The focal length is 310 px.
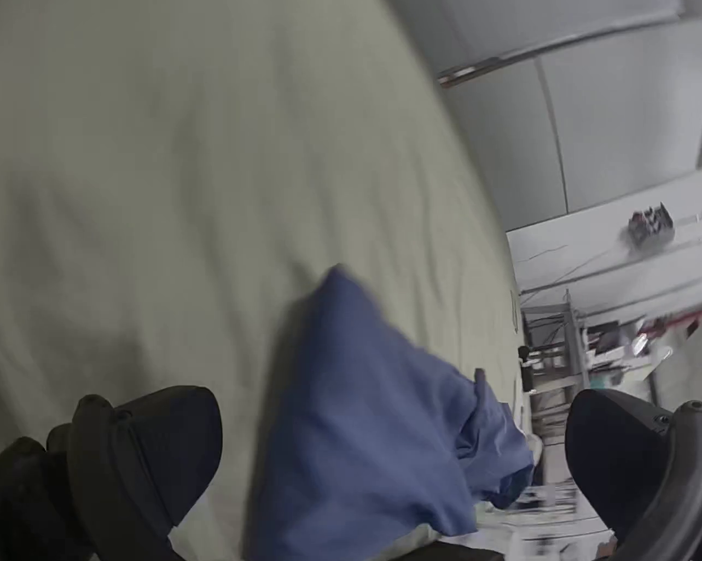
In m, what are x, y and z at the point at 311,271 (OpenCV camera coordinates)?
(-0.023, -0.005, 0.181)

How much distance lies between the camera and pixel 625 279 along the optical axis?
6.238 feet

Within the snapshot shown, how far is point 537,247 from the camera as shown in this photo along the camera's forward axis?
2.483m

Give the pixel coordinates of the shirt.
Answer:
(372, 433)

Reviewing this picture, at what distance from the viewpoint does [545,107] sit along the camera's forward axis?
45.89 inches

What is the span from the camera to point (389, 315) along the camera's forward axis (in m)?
0.246

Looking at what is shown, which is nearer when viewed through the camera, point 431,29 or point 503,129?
point 431,29

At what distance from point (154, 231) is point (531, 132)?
1734mm

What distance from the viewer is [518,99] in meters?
1.169

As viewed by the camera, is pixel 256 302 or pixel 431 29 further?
pixel 431 29

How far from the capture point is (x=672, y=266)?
63.97 inches

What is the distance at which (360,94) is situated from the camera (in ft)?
0.948

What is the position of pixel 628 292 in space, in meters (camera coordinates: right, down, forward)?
(2.353, 0.190, 1.946)

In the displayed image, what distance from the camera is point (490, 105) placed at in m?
1.235

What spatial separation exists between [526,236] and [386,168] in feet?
9.278

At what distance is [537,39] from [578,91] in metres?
0.356

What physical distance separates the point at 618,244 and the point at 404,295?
2796mm

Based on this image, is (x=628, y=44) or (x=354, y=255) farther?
(x=628, y=44)
